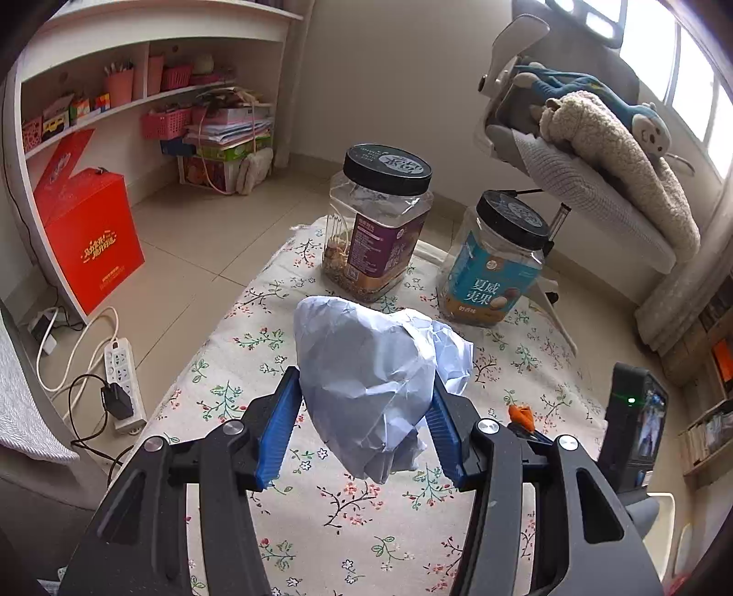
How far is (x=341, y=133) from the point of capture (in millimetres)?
1049

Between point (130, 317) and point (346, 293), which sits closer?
point (346, 293)

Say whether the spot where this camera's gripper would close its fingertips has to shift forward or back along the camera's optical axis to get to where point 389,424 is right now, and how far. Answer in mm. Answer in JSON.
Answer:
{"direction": "back", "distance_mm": 36}

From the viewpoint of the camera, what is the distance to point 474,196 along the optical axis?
109.1cm

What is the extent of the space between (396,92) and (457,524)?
124.0 cm

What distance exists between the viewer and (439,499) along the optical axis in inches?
8.13

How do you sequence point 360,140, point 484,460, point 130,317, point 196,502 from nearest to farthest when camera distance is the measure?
point 484,460 → point 196,502 → point 130,317 → point 360,140

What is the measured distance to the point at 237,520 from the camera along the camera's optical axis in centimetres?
4.4

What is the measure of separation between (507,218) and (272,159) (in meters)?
1.109

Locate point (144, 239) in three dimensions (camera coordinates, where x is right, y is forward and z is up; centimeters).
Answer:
(-73.1, 73.3, 21.8)

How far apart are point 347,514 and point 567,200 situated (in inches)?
19.15

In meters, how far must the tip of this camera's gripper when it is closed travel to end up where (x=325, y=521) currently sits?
0.154

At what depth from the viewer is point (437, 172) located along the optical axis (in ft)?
3.516

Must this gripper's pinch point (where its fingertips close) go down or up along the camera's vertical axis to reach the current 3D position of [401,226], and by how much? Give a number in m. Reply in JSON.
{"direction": "up", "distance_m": 0.113}

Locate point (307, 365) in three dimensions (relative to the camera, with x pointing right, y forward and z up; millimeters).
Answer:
(-21, 107, -24)

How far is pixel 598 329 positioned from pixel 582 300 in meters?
0.175

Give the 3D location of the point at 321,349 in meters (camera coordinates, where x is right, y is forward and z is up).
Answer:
(-0.015, 0.105, -0.017)

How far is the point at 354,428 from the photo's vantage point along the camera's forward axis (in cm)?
9.7

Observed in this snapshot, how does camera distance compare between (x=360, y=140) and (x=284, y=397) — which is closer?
(x=284, y=397)

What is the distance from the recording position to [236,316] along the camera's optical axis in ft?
0.992

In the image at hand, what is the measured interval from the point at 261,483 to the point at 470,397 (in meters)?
0.275

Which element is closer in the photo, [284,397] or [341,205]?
[284,397]

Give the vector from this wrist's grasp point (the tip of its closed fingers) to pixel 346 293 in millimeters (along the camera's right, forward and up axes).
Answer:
(-18, 227, 48)

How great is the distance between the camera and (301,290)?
34.3cm

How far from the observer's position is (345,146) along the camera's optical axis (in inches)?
43.01

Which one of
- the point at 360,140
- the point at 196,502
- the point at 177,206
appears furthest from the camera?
the point at 360,140

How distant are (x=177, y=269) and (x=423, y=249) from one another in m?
0.667
